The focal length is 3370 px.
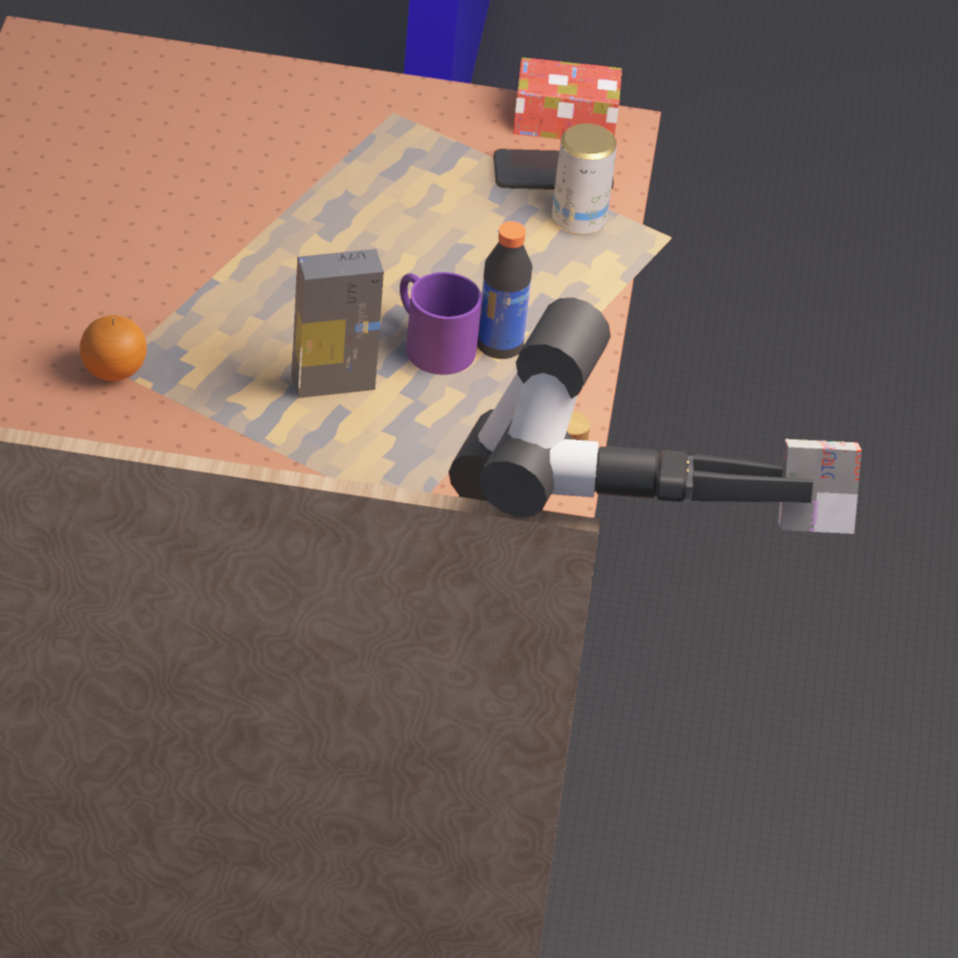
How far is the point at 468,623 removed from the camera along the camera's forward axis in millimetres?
3524

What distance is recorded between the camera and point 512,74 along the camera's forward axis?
5.463 meters

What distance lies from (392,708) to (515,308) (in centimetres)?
48.2

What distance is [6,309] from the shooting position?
12.554 feet

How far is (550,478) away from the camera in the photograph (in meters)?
3.366

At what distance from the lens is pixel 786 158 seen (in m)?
5.359

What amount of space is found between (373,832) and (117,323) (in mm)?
638

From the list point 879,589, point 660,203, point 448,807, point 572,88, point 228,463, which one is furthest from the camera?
point 660,203

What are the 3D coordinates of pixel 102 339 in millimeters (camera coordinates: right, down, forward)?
(-415, -154, 3708)

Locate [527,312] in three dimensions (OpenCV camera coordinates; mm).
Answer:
(55, -188, 3810)

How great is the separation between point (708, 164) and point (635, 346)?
1.517 ft

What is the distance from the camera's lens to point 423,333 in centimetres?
376.9

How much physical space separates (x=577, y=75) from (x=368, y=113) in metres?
0.261

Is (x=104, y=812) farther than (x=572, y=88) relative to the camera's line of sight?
No

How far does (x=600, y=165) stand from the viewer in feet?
12.874

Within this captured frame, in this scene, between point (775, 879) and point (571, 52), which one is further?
point (571, 52)

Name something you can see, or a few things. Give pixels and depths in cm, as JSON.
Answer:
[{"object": "bottle", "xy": [505, 294], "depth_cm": 376.2}, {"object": "can", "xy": [583, 178], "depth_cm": 393.5}]

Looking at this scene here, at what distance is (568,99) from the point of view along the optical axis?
13.397 ft
